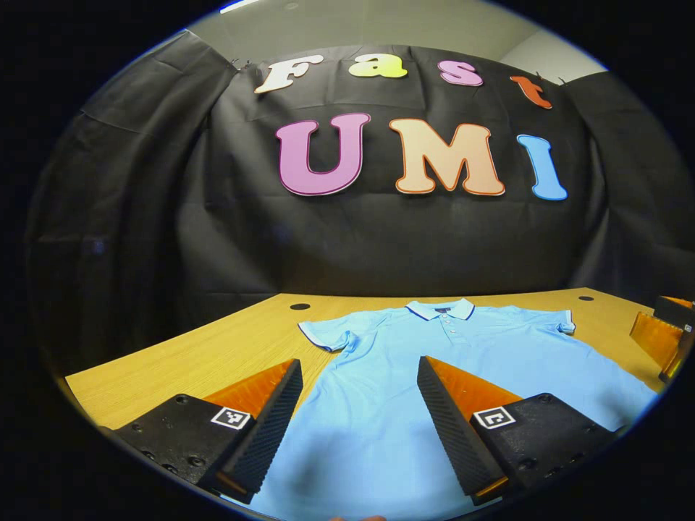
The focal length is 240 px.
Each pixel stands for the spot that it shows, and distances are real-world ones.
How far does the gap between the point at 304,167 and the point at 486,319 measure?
2.120 ft

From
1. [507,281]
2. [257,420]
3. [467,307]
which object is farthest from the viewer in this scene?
[507,281]

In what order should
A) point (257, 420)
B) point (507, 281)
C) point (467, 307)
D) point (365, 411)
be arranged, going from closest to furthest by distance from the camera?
point (257, 420)
point (365, 411)
point (467, 307)
point (507, 281)

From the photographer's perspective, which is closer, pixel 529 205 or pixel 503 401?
pixel 503 401

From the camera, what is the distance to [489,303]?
0.492 metres

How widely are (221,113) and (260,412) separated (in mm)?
1049

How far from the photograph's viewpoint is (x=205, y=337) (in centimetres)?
34.8

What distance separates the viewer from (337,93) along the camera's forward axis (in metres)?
0.589

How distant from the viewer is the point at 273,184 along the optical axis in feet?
2.143

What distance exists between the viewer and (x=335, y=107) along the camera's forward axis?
23.46 inches

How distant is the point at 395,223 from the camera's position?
0.617 meters

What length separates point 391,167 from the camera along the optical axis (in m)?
0.597

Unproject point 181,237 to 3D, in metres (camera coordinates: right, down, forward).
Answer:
(-0.600, -0.097, 0.675)

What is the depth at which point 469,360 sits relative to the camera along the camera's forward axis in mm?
241

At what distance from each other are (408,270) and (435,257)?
86mm

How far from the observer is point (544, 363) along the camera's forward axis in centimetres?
18.2

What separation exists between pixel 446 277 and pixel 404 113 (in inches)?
22.99

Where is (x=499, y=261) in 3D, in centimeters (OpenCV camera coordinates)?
(44.6, 0.1, 57.5)

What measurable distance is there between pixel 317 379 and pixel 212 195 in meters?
0.731

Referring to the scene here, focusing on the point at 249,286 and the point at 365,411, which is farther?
the point at 249,286

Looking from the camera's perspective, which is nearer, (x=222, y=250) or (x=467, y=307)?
(x=467, y=307)

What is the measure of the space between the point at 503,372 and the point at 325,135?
75.9 cm

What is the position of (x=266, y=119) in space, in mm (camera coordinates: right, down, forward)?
(-289, -555, 631)
